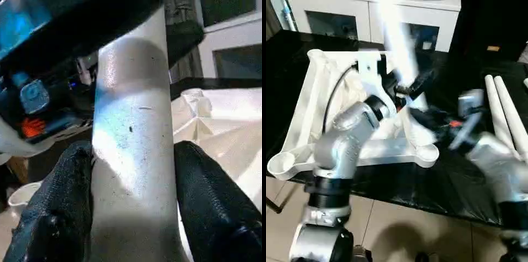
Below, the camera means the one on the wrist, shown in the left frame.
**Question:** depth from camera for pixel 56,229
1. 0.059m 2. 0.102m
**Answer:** 1

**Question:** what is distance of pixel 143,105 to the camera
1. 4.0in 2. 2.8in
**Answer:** 1

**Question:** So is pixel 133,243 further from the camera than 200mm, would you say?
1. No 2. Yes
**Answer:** 1

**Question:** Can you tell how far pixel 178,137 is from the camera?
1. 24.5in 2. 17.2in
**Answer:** 2

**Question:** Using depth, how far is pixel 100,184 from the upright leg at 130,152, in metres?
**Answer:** 0.018m.

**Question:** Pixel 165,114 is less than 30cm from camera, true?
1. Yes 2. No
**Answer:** 1

